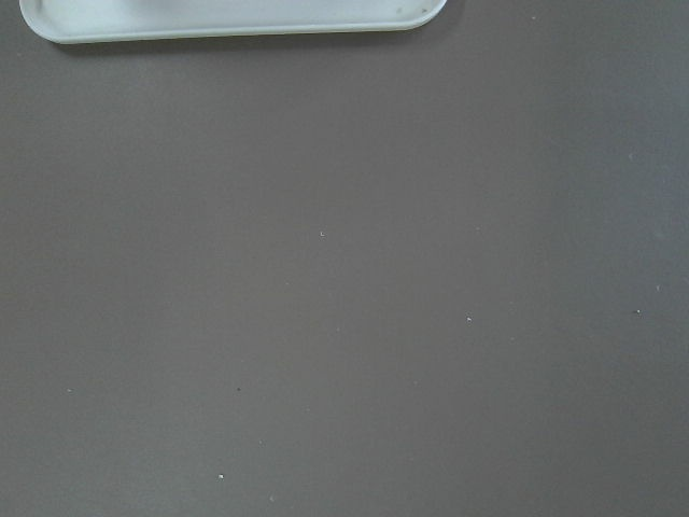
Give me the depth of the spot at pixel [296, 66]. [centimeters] 34.8
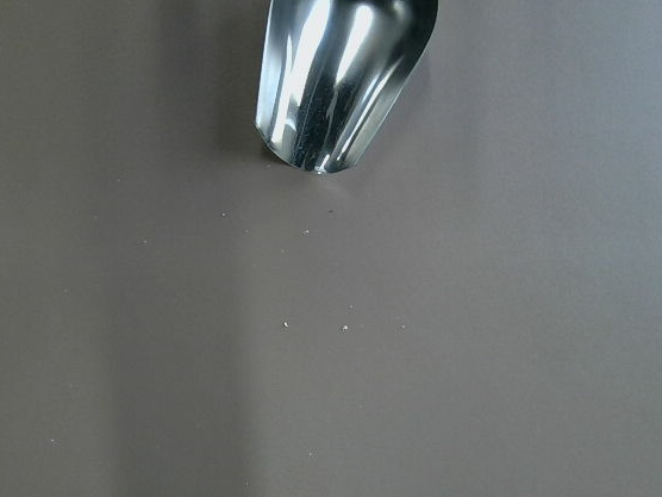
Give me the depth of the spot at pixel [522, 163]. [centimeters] 36.4
